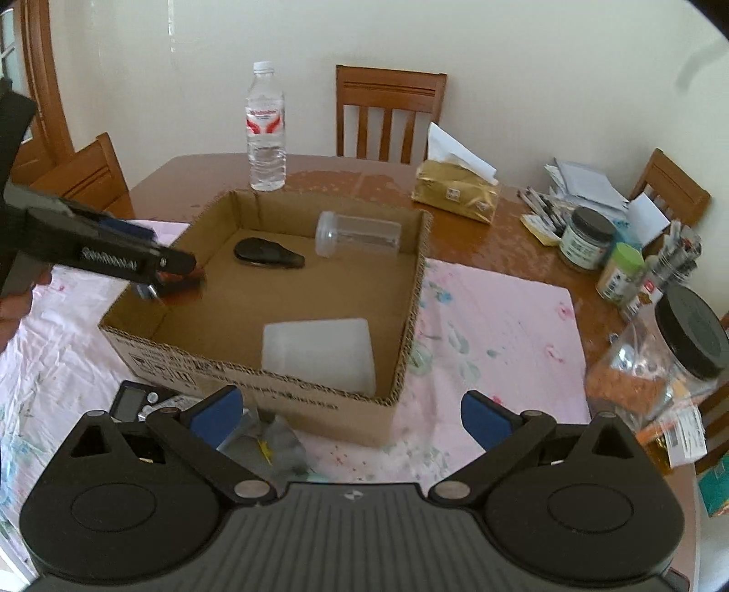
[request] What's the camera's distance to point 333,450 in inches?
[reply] 9.8 inches
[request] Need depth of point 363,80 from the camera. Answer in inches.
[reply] 38.2 inches
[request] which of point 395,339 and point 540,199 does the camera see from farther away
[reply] point 540,199
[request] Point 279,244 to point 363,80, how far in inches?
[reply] 36.8 inches
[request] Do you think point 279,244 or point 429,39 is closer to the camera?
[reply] point 279,244
